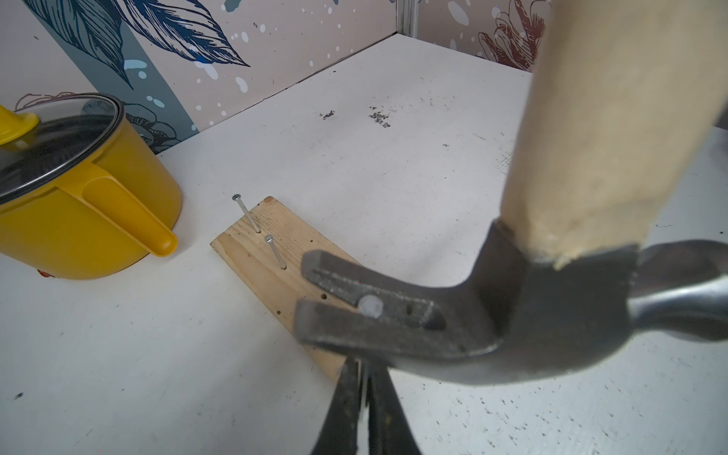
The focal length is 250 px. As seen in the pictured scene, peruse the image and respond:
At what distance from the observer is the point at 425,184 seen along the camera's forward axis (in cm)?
33.9

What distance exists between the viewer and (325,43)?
1.907 ft

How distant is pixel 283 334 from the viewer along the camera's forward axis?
240 millimetres

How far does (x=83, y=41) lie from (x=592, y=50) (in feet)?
1.83

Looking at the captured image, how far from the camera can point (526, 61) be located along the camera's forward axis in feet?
1.75

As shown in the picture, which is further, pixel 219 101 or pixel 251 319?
pixel 219 101

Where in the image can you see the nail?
(370, 307)

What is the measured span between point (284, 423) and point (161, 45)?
52.3cm

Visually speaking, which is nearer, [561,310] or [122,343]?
[561,310]

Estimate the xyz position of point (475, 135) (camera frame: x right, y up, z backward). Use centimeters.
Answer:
(17.1, 12.3, -38.8)

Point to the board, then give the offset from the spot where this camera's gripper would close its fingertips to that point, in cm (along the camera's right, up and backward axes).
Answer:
[251,251], offset (-10.7, 2.4, -15.4)

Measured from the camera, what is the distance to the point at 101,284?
289mm

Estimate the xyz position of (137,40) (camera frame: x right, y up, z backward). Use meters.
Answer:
(-0.337, 0.255, -0.383)

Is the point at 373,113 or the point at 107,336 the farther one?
the point at 373,113

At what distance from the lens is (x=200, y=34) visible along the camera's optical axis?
42.8 centimetres

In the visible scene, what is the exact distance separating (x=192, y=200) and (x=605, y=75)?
0.42 m

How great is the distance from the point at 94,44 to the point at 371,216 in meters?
0.45

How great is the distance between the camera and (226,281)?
0.913 feet

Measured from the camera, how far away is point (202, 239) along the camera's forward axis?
0.32 metres
